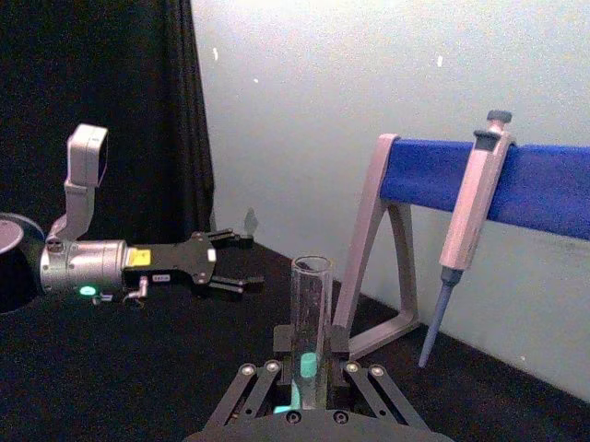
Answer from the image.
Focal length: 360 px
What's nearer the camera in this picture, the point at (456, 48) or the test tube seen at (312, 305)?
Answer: The test tube seen at (312, 305) is nearer.
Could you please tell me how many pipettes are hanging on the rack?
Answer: One pipette
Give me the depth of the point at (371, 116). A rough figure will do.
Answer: It's 551 millimeters away.
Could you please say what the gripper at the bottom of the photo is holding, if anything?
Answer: It is holding a clear, transparent tube upright between its jaws.
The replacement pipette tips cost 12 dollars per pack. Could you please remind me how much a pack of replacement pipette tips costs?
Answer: A pack of replacement pipette tips costs 12 dollars.
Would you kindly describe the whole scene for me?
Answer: A robot arm with a black two-fingered gripper reaches in from the left over a dark surface, and another gripper is at the bottom of the view. On the right, a pipette hangs from a stand with a blue crossbar. Behind them are a pale wall and a black curtain.
